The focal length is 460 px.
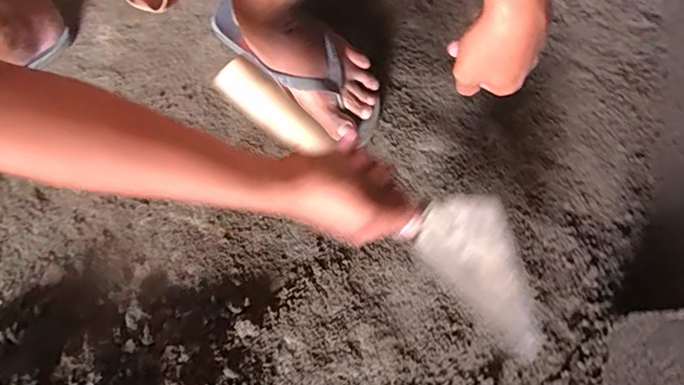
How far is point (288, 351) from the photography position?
1.609ft

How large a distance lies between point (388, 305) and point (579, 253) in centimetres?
23.6

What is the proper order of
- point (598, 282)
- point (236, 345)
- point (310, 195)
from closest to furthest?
point (310, 195)
point (236, 345)
point (598, 282)

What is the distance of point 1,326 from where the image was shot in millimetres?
477

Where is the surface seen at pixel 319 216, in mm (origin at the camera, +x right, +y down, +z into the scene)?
(-18, 20, 367)

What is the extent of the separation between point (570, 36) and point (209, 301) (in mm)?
586

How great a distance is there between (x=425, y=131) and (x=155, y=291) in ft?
1.21

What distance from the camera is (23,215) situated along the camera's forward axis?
534 millimetres

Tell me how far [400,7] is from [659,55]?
13.97 inches

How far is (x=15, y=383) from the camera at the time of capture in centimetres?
42.0

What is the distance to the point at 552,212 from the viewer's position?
1.825 ft

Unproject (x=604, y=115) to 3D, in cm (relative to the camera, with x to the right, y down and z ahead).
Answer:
(34.3, -10.0, 60.2)

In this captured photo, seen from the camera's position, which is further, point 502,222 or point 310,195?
point 502,222

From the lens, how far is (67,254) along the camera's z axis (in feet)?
1.72

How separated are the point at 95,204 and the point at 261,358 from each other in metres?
0.27

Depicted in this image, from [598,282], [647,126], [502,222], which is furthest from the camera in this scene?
[647,126]

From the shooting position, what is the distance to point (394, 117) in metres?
0.58

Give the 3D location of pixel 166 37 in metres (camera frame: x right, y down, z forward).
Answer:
(-0.235, -0.208, 0.613)

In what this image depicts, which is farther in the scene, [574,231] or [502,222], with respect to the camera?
[574,231]

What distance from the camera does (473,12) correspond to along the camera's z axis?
0.63 meters

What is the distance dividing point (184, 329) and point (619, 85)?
2.036ft

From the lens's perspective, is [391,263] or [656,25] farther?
[656,25]

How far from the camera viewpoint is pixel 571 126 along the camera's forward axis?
1.955 feet
